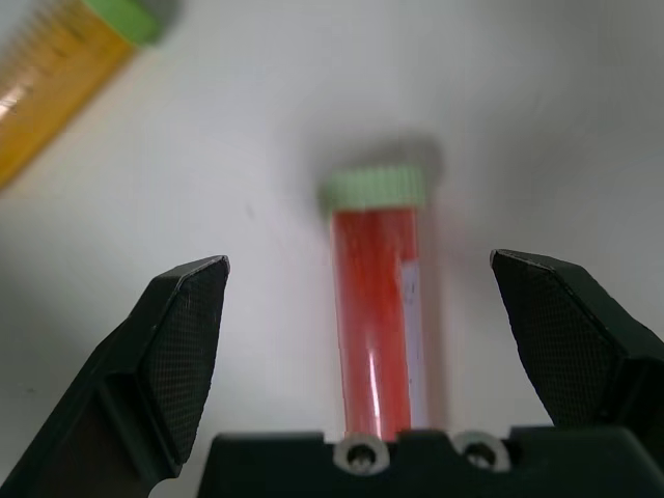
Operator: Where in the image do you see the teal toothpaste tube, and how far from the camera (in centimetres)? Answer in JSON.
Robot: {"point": null, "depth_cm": null}
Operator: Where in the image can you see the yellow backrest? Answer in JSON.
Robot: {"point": null}
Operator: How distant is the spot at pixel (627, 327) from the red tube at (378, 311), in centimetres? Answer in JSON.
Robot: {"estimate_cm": 6.9}
